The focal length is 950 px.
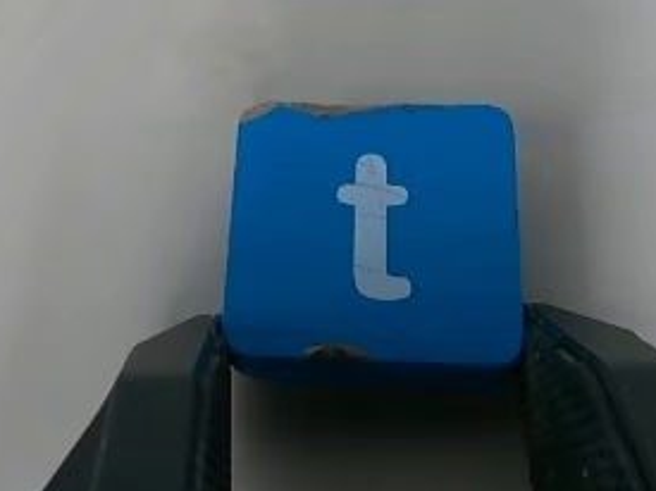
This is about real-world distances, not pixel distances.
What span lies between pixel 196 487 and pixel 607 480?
30 millimetres

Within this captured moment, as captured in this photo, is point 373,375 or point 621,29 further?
point 621,29

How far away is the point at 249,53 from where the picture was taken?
0.387 ft

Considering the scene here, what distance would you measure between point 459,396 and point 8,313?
52 millimetres

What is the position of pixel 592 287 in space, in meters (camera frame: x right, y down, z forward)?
(0.029, 0.005, 0.107)

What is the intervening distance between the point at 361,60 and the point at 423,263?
3.5 cm

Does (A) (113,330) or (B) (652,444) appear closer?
(B) (652,444)

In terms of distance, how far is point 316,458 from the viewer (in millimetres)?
102

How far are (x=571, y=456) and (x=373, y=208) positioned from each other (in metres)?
0.030

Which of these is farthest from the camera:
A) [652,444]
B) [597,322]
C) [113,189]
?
[113,189]

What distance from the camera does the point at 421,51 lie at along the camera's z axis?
4.60 inches

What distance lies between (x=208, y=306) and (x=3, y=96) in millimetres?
39

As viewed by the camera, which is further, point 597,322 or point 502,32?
point 502,32

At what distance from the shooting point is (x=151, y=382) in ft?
0.249

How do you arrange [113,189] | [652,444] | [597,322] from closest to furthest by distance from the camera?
[652,444]
[597,322]
[113,189]

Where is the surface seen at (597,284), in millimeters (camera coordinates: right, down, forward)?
(30, 4, 107)

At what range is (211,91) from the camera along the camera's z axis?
116 mm

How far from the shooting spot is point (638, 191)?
0.359ft

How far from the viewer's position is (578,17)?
11.7cm

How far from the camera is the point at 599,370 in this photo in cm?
7.6

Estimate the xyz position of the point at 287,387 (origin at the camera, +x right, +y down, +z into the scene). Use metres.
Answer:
(-0.004, 0.015, 0.103)

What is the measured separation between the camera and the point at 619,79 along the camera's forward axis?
0.114 m

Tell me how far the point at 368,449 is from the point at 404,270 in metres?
0.023
